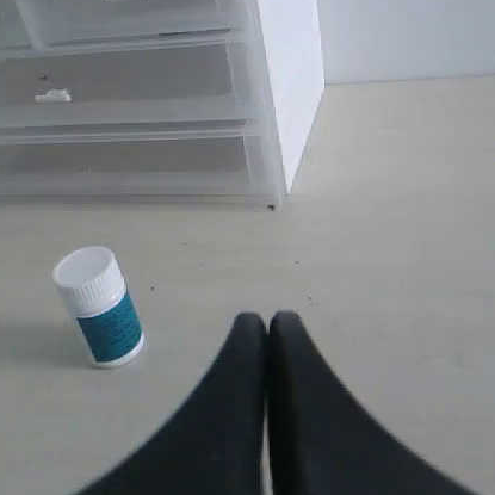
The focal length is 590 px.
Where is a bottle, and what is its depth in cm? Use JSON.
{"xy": [98, 308], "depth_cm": 34.4}
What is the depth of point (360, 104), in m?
0.636
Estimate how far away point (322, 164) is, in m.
0.541
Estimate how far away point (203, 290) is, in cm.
41.8
